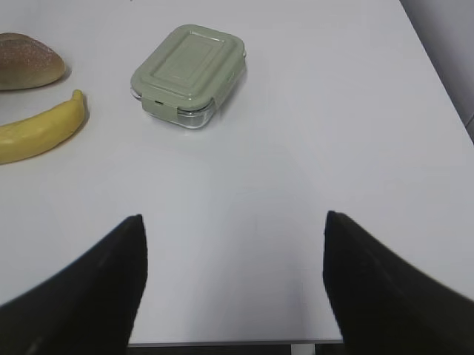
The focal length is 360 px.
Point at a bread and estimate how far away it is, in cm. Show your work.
Position in the image: (27, 61)
Edges: (33, 38), (33, 88)
Size in the image = 88 - 38 = 50 px
True size ≈ 6.2 cm
Depth = focal length · true size / size in the image = 360 · 6.2 / 50 = 44.6 cm
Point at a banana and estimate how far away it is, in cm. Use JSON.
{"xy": [36, 129], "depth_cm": 39.8}
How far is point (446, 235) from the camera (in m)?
0.358
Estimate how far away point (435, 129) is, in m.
0.440
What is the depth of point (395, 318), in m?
0.074
